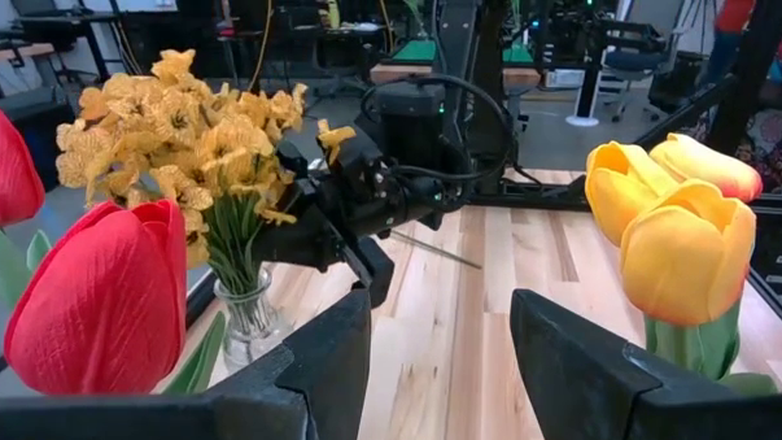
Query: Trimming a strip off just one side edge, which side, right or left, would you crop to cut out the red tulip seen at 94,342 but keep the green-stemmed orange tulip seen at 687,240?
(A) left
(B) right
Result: (A) left
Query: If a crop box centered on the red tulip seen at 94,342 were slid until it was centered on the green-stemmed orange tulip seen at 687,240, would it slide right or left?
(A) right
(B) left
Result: (A) right
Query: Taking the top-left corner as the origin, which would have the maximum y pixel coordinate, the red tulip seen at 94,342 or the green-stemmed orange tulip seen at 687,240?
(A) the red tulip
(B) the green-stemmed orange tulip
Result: (A) the red tulip
